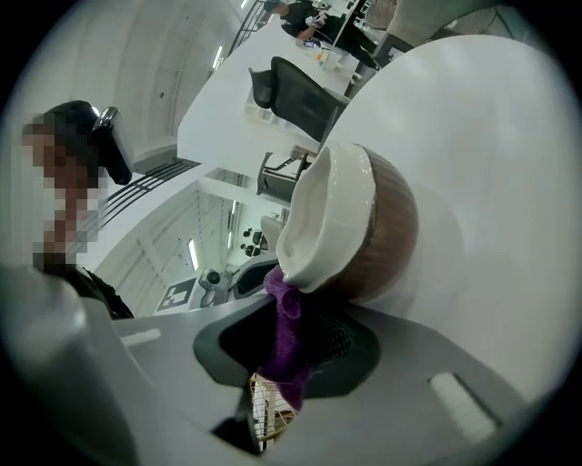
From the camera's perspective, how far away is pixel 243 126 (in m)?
2.424

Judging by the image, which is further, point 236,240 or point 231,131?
point 236,240

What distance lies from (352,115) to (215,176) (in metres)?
3.595

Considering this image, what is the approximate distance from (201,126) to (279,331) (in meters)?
3.807

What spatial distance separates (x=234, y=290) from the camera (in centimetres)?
16.5

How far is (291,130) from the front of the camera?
2.509 metres

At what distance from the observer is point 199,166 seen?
283.6 centimetres

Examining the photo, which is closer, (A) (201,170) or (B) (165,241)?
(B) (165,241)

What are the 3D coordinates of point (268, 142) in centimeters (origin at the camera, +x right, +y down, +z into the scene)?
(-46.5, -182.9, 265.7)

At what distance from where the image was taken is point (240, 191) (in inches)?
102.64

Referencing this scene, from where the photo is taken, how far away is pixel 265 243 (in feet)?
10.821

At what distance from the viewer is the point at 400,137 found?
10.1cm

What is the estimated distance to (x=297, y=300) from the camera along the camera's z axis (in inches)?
3.85

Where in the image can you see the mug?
(365, 227)

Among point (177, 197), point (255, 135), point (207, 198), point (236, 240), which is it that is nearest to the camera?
point (177, 197)

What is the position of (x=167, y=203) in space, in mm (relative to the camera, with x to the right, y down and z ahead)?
(-2116, -416, 1887)

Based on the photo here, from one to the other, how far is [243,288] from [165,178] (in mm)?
3631

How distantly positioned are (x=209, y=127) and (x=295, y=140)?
1939mm
